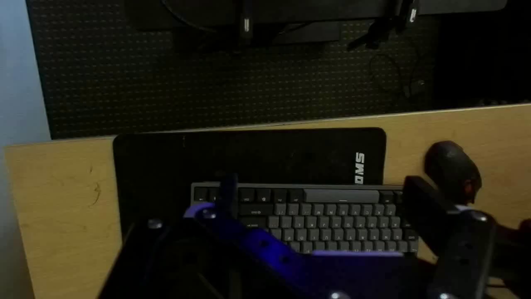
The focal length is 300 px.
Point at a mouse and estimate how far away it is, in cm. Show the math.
Pixel: (452, 171)
Edge pixels: (431, 145), (474, 198)
Span in the image = √((474 − 431)² + (198 − 145)²) = 68 px
Real span ≈ 10.2 cm
Depth = focal length × real span ÷ span in the image = 300 × 10.2 ÷ 68 = 45.0 cm
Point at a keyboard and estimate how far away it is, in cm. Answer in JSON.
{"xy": [340, 220], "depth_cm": 46.9}
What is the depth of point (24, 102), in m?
0.98
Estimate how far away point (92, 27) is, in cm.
104.3
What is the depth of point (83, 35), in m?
1.04
